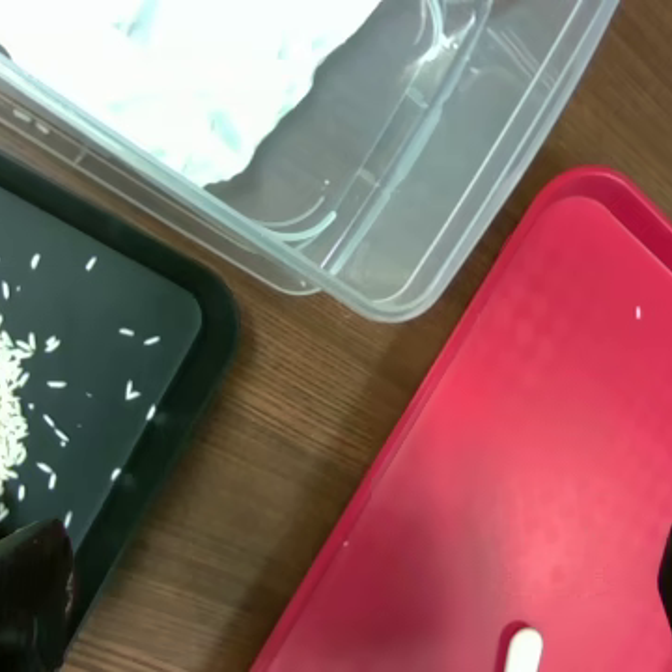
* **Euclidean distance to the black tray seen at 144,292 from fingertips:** 19.7 cm
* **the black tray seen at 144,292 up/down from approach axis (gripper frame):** down: 2.4 cm
